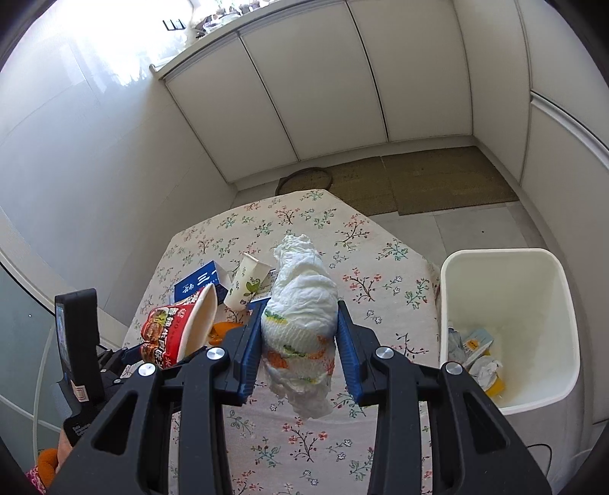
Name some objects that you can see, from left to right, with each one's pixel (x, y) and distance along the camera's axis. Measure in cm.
- blue box: [211, 272], 37.8 cm
- white paper cup: [251, 272], 31.3 cm
- crumpled white tissue: [298, 320], 10.2 cm
- brown floor mat: [422, 181], 76.2 cm

